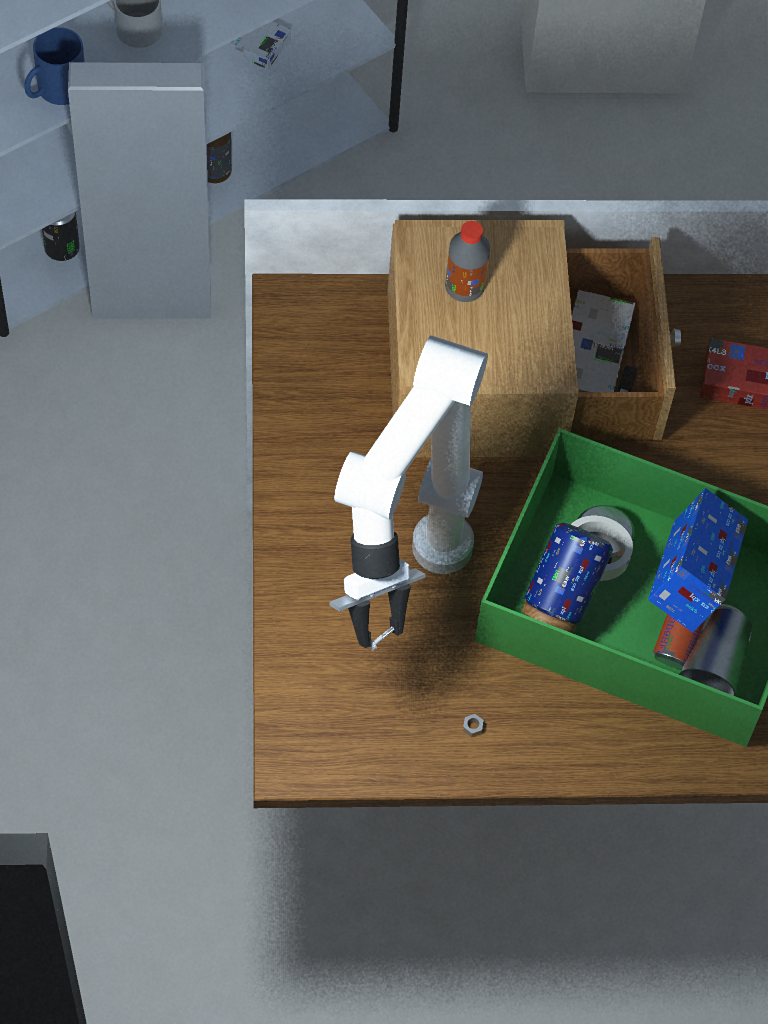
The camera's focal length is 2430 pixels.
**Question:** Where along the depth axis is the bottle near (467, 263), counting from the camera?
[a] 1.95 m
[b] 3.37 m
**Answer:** [b] 3.37 m

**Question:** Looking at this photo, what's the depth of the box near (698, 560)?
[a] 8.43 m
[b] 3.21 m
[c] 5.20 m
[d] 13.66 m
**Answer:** [b] 3.21 m

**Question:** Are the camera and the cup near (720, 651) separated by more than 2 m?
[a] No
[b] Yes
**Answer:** [b] Yes

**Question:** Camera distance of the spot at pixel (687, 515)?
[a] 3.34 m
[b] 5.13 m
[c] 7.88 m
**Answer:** [a] 3.34 m

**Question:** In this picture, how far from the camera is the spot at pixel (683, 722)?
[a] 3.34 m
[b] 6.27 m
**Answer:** [a] 3.34 m

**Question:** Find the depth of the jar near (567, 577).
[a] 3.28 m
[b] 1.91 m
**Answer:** [a] 3.28 m

